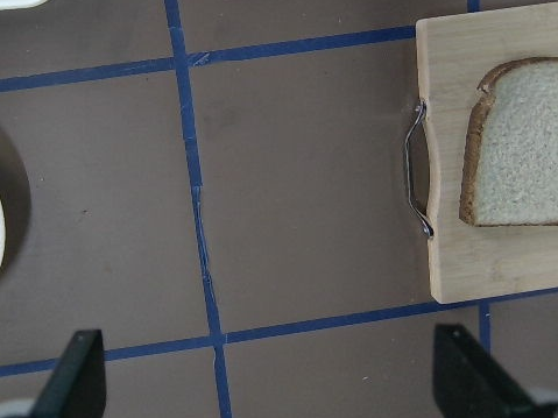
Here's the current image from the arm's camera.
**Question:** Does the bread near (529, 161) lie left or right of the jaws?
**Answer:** right

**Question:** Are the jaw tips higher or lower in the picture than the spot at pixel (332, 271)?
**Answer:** lower

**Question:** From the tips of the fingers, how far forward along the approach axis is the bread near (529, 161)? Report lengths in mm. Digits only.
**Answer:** 275

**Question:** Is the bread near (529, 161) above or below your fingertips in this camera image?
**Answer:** above

